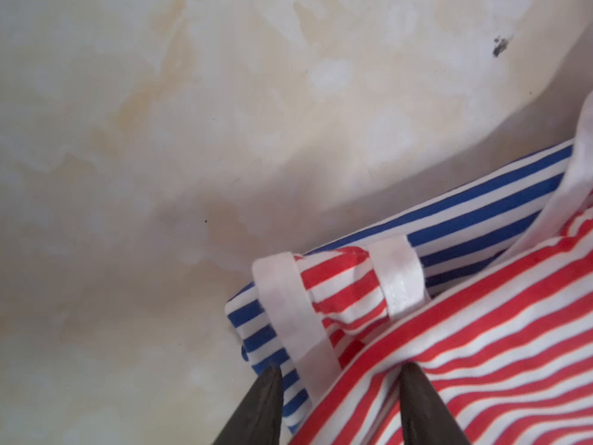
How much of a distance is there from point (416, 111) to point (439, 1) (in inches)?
1.63

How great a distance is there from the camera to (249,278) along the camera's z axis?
131 millimetres

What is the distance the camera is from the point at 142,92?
0.116 meters

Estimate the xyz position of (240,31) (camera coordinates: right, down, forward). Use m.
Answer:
(-0.020, -0.066, 0.114)

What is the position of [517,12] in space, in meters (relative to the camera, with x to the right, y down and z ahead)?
(0.096, -0.085, 0.117)

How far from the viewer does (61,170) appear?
0.119 meters

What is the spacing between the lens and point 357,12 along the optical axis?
0.114 m

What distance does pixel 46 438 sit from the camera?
13.7cm

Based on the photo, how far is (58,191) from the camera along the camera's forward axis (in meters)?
0.121

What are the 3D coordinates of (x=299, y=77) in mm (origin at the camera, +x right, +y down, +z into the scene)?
(2, -53, 118)

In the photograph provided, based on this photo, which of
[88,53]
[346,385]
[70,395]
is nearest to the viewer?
[346,385]

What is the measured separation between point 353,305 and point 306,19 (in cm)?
10.0

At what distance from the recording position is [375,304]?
84 mm

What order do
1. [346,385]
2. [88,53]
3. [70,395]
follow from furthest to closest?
[70,395]
[88,53]
[346,385]

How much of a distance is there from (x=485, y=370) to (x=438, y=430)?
3.8 cm

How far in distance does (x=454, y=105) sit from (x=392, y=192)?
0.045 meters

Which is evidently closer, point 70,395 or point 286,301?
point 286,301

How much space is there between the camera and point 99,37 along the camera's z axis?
112 mm

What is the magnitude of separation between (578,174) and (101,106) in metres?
0.172

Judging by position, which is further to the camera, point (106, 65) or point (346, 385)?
point (106, 65)

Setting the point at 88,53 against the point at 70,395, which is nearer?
the point at 88,53

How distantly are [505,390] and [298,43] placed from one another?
0.137 m

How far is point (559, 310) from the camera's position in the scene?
8.3 centimetres
